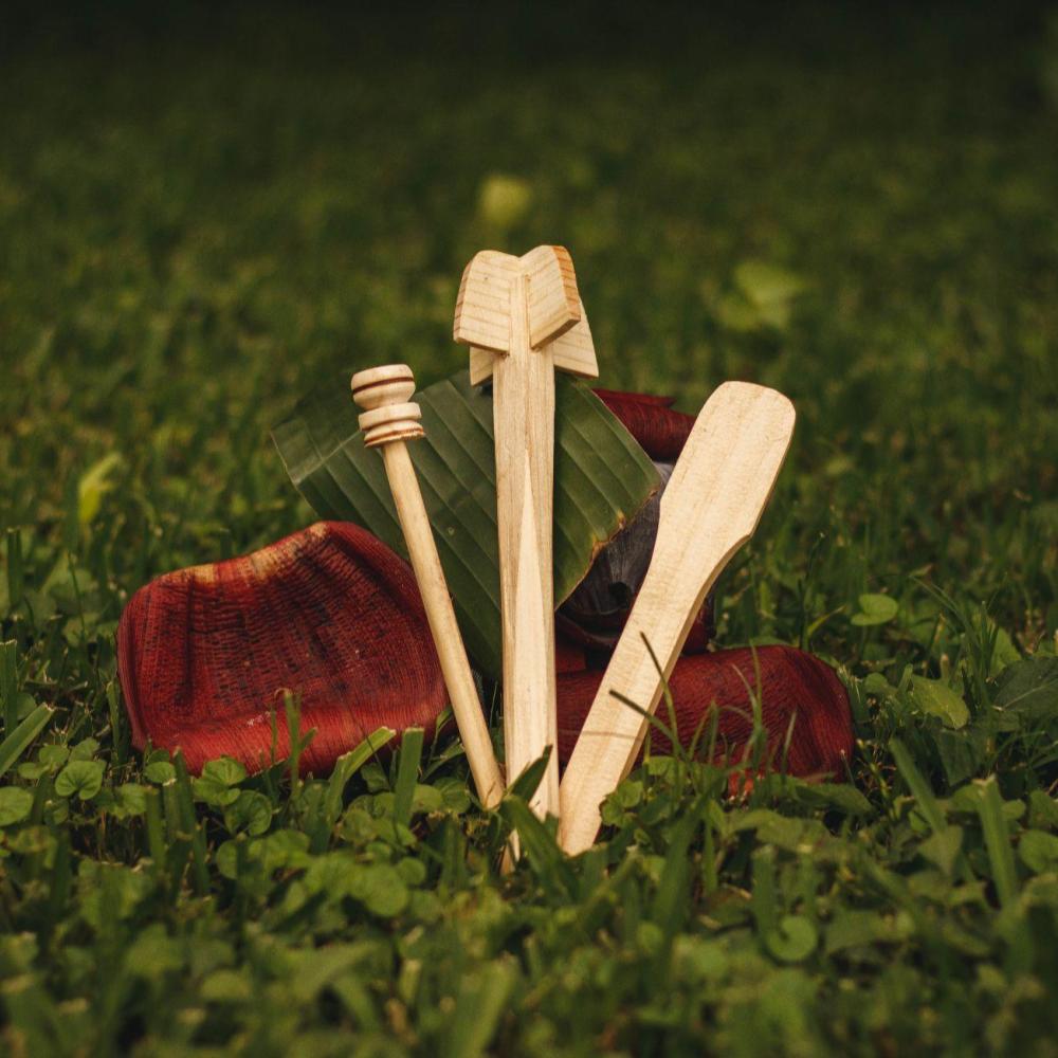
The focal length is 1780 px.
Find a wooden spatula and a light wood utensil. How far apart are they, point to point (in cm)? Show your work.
Wooden spatula: pixel (676, 585), depth ~ 71.5 cm
Light wood utensil: pixel (522, 374), depth ~ 72.5 cm
Gap in the image plane ~ 10.6 cm
Depth gap = 72.5 - 71.5 = 1.0 cm
Distance = sqrt(gap in the image plane**2 + depth gap**2) = sqrt(10.6**2 + 1.0**2) = 10.6 cm
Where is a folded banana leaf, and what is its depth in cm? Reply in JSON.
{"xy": [472, 486], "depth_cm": 77.0}
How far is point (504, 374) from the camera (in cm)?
72.8
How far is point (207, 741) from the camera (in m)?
0.730
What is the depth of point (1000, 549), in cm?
96.9
